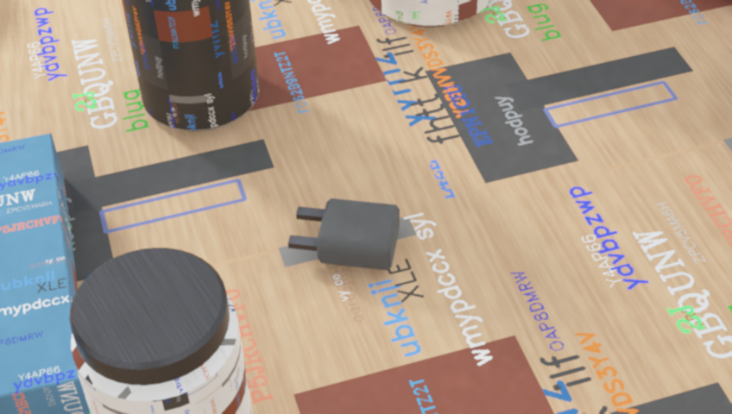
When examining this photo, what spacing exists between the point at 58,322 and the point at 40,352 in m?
0.019

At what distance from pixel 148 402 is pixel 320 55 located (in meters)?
0.348

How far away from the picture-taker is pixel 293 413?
600 mm

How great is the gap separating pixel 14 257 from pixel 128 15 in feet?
0.522

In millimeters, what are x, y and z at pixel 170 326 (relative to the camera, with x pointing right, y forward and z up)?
(-81, 502, -49)

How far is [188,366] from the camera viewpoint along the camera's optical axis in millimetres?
498

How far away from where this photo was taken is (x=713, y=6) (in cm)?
82.1

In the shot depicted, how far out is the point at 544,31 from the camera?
31.73 inches

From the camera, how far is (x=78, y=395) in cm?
58.2

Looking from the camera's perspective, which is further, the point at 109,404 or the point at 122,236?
the point at 122,236

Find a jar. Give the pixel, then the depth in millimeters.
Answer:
[158, 337], 498 millimeters

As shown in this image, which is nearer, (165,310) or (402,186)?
(165,310)

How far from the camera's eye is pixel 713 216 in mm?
687

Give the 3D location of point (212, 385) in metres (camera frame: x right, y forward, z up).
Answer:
(-0.065, 0.513, -0.075)

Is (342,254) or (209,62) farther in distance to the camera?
(209,62)

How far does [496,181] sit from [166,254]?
0.806 feet

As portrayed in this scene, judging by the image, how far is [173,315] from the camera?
1.661 feet

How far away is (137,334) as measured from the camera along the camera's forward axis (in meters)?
0.500
